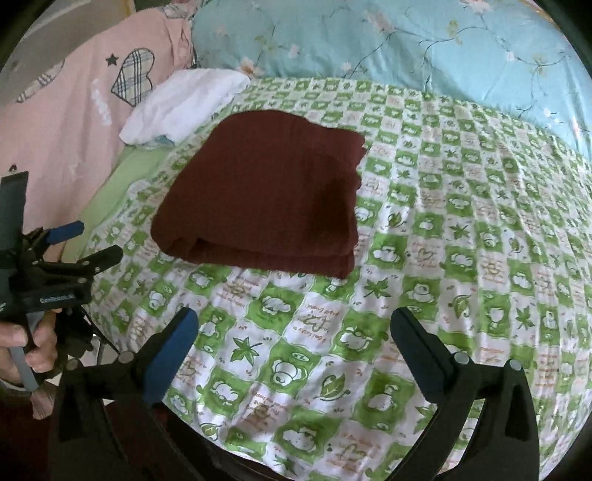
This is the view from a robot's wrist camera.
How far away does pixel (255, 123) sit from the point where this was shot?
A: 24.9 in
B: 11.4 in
B

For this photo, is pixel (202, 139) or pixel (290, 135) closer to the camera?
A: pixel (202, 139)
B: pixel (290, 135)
B

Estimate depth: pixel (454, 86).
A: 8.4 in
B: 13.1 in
B

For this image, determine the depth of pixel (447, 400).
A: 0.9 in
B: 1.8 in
B

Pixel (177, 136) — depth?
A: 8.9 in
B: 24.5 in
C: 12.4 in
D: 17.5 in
D

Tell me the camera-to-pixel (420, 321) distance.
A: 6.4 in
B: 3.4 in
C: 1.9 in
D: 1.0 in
A

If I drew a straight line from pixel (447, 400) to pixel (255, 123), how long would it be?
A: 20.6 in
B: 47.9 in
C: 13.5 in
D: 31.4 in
C

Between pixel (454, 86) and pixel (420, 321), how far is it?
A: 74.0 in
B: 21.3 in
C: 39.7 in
B

